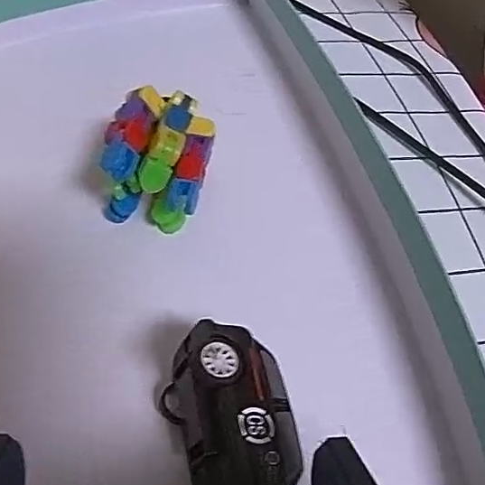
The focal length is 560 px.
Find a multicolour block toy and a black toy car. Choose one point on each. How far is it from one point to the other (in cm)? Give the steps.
Multicolour block toy: pixel (160, 143), depth ≈ 17.5 cm
Black toy car: pixel (225, 396), depth ≈ 13.6 cm
Gap in the image plane ≈ 7.6 cm
Depth gap = 17.5 − 13.6 = 3.9 cm
Distance = √(gap in the image plane² + depth gap²) = √(7.6² + 3.9²) = 8.5 cm
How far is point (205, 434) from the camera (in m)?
0.14
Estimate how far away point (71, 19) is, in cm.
26.5
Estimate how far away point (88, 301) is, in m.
0.19
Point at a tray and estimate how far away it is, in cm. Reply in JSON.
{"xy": [40, 322], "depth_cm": 18.5}
